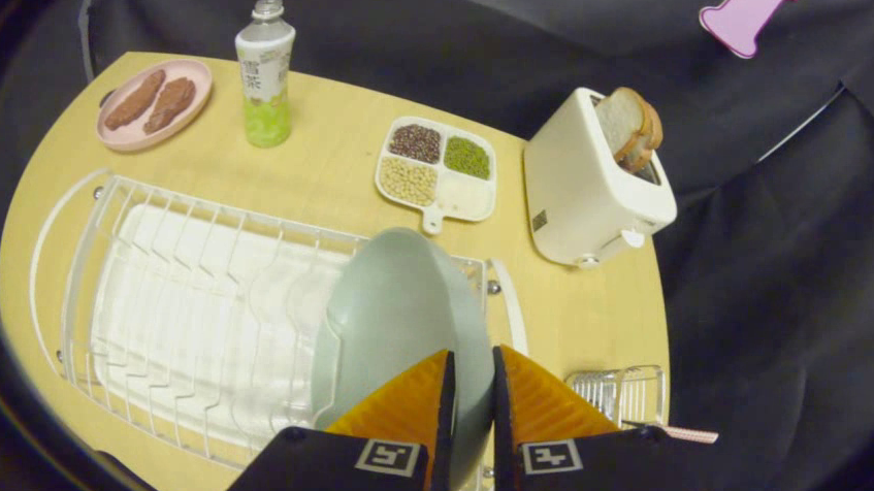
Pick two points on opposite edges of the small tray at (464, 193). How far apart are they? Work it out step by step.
Physical size: about 17.5 cm
Edges: (378, 163), (495, 195)
Apparent size = sqrt((495 - 378)^2 + (195 - 163)^2) = 121 px
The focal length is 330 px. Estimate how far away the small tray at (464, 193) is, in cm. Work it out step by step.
Depth = focal length * physical size / apparent size = 330 * 17.5 / 121 = 47.7 cm
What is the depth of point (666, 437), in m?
0.059
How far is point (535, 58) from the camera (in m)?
0.509
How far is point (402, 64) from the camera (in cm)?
52.0
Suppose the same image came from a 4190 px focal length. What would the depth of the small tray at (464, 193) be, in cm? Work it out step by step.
Depth = focal length * physical size / apparent size = 4190 * 17.5 / 121 = 606.0 cm
